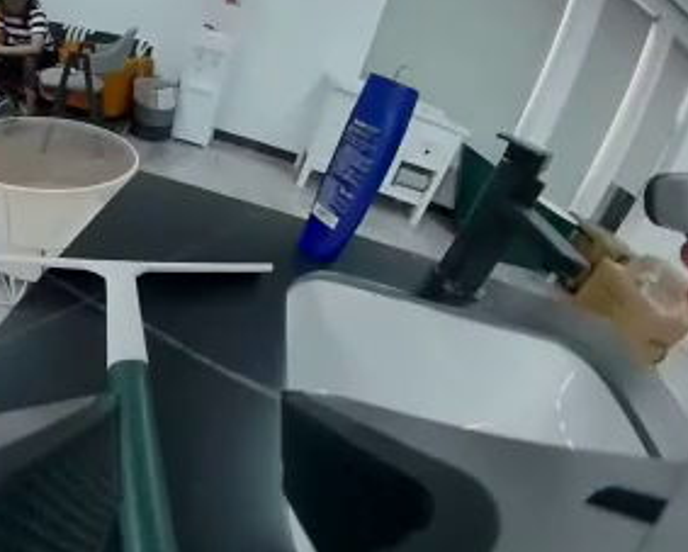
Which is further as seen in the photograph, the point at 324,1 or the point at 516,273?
the point at 516,273

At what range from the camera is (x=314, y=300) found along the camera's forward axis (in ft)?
1.121

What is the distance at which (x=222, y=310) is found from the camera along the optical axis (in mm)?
249

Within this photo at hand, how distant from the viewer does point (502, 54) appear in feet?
9.092

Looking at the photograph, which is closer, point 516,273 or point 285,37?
point 285,37

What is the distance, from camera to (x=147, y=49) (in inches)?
85.27

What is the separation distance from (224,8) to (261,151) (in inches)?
45.44

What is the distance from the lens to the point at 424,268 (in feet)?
1.514

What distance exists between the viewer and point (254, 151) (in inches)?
108.17

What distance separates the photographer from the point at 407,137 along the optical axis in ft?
8.095

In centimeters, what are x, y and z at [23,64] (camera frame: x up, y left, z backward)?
(136.2, 195.3, -146.0)

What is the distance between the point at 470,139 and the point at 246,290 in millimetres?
3321

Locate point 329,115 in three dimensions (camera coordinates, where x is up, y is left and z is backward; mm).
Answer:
(1038, 51, -2296)

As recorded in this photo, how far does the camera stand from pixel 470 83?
9.426 feet

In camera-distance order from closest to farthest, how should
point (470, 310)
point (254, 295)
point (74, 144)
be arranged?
point (254, 295), point (470, 310), point (74, 144)

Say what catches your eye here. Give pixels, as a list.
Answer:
- squeegee (134, 426)

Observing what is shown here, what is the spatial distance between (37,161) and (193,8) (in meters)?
1.909

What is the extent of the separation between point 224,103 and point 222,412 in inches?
113.05
